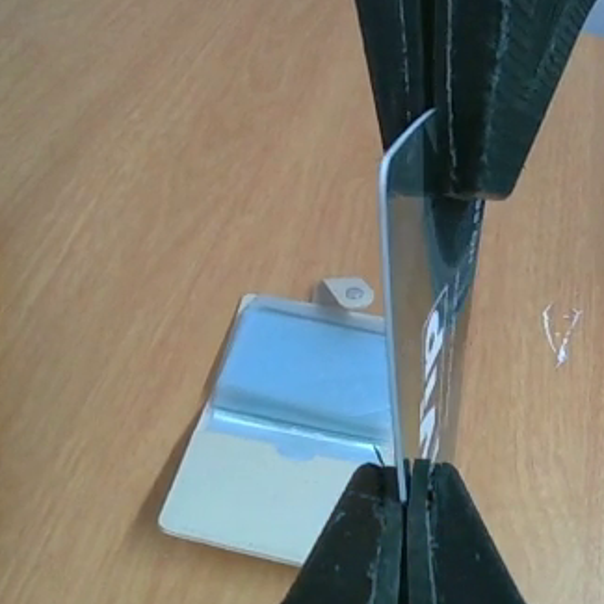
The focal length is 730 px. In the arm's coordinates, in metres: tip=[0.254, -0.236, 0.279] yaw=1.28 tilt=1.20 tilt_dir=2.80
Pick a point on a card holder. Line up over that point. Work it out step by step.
Card holder: at (285, 406)
Going straight down, the gripper lands at: (404, 504)
Error right in the picture ~ -0.030 m
Error up in the picture ~ 0.160 m
Picture right, in the arm's axes = (cos(yaw), sin(yaw)) = (cos(1.28), sin(1.28)) = (0.287, 0.958)
Picture up, in the arm's axes = (-sin(yaw), cos(yaw)) = (-0.958, 0.287)
Move = error right * picture right + error up * picture up = -0.030 * (0.287, 0.958) + 0.160 * (-0.958, 0.287) = (-0.162, 0.017) m
New position = tip + move = (0.254, -0.236) + (-0.162, 0.017) = (0.092, -0.219) m
Length of the move = sqrt((-0.162)**2 + 0.017**2) = 0.163 m
Lined up before moving (within 0.02 m)? 0.163 >= 0.02, so no
